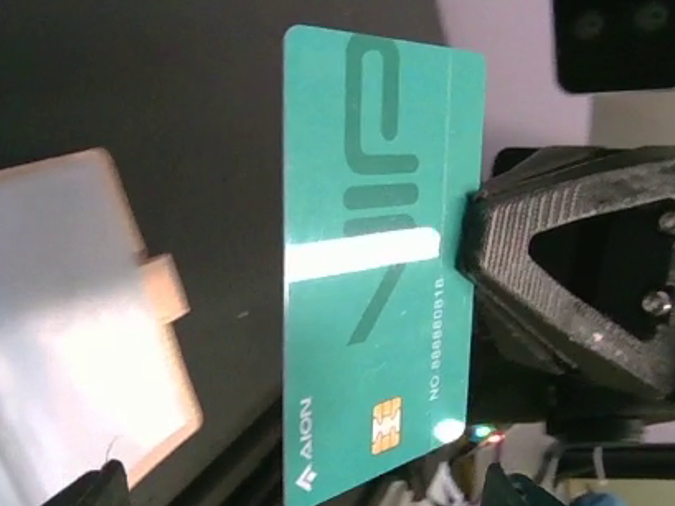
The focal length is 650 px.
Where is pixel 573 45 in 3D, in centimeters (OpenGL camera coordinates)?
(7.3, 6.5, -20.8)

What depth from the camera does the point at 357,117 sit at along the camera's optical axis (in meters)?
0.113

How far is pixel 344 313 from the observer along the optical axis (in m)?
0.118

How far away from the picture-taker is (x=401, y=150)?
0.123 meters

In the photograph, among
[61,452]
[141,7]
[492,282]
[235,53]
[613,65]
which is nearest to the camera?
[492,282]

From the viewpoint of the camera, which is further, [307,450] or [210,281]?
[210,281]

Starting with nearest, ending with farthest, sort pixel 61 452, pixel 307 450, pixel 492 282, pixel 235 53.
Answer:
1. pixel 307 450
2. pixel 492 282
3. pixel 61 452
4. pixel 235 53

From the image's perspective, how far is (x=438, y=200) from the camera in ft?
0.436

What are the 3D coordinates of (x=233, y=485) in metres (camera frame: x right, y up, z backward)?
(-0.042, -0.093, -0.254)

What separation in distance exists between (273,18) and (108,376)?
0.216 m

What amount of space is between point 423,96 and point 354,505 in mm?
258

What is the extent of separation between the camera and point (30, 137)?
0.192 metres

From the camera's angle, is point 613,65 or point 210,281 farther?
point 210,281

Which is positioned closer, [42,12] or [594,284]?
[594,284]

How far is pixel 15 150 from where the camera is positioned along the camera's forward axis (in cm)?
18.6

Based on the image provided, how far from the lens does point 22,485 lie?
0.161 m

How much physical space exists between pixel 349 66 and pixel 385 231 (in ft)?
0.101

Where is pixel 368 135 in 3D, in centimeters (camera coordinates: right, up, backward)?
(0.5, 2.1, -11.6)

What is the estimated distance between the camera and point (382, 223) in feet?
0.400

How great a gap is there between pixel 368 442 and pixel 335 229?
0.044 metres

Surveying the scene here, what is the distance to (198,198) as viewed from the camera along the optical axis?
259 mm

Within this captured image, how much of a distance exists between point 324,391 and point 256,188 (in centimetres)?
19.1

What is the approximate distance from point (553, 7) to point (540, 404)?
0.254m
